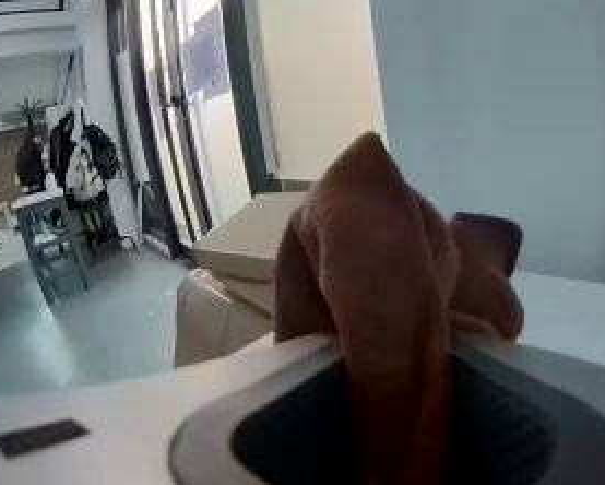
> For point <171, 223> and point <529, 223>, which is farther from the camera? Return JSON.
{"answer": "point <171, 223>"}
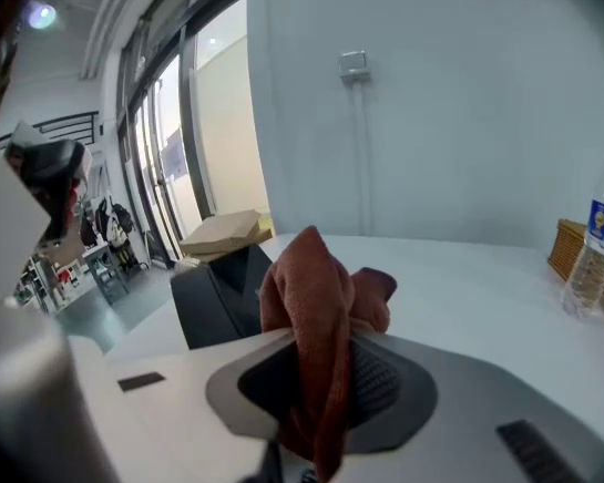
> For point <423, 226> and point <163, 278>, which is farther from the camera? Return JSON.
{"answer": "point <163, 278>"}
